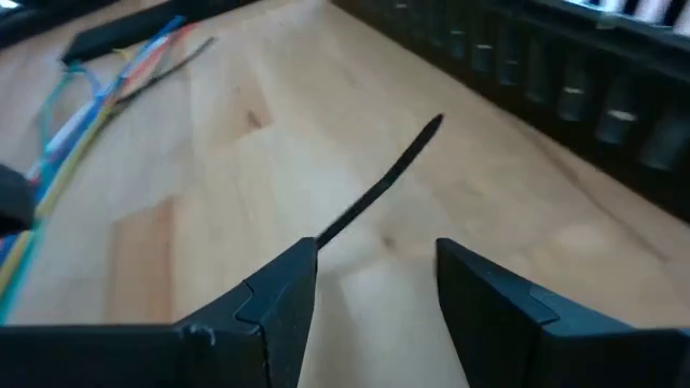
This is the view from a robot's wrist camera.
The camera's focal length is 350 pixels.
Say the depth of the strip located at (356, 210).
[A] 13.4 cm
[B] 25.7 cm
A
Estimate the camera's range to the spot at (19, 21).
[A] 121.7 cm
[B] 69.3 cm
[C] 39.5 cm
C
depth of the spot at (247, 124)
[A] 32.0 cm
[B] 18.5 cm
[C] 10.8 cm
B
